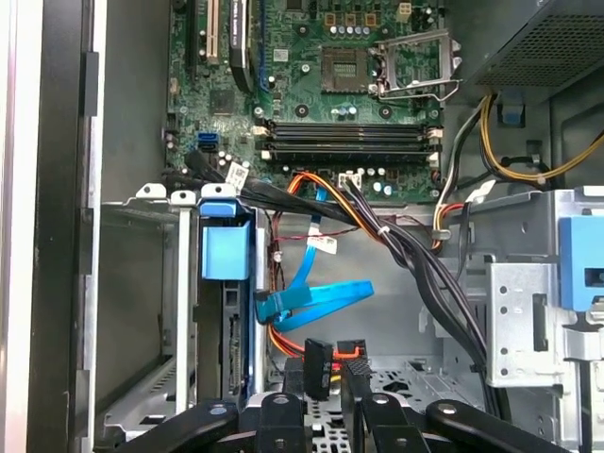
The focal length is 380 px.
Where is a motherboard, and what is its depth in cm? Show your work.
Pixel: (281, 85)
Opposite edges: (168, 92), (441, 103)
Size in the image = √((441 − 168)² + (103 − 92)²) = 273 px
Real size ≈ 24.4 cm
Distance = focal length × real size / size in the image = 380 × 24.4 / 273 = 34.0 cm
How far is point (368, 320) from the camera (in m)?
0.34
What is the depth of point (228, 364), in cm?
18.9
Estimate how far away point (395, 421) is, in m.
0.10
